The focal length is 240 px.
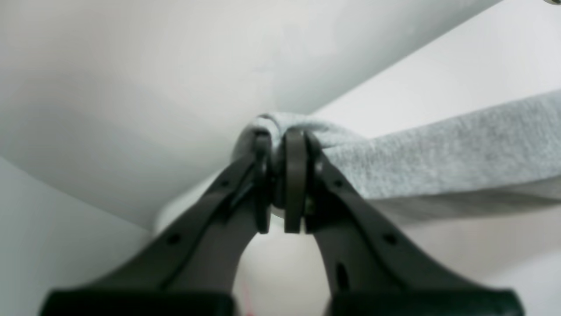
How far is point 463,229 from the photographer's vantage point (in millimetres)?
296

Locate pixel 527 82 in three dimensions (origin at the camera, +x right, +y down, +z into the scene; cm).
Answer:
(38.5, -12.5, 37.2)

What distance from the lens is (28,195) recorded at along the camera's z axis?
0.48 m

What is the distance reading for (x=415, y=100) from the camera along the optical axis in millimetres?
460

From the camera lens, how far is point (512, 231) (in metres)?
0.27

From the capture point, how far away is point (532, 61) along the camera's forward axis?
38.4 cm

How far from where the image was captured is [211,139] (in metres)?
0.55

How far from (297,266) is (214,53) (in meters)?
0.40

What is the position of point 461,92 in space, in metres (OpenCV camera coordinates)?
(0.313, -0.121, 0.421)

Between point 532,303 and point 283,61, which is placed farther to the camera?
point 283,61

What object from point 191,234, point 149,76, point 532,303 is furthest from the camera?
point 149,76

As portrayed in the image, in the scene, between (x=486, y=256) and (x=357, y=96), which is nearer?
(x=486, y=256)

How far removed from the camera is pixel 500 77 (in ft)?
1.31

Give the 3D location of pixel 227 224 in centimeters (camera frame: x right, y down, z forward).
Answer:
(-1.9, 2.1, 7.9)

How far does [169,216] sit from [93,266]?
0.19 metres

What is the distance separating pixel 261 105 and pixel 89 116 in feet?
1.08

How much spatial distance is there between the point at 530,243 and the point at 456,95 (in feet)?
0.88

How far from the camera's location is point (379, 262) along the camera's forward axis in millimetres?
55

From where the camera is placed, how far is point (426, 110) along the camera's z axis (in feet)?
1.43

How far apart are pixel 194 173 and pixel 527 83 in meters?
0.68

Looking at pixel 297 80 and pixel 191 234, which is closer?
pixel 191 234

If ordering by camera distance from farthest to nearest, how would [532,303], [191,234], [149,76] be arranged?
[149,76]
[532,303]
[191,234]

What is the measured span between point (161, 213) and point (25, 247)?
0.27m
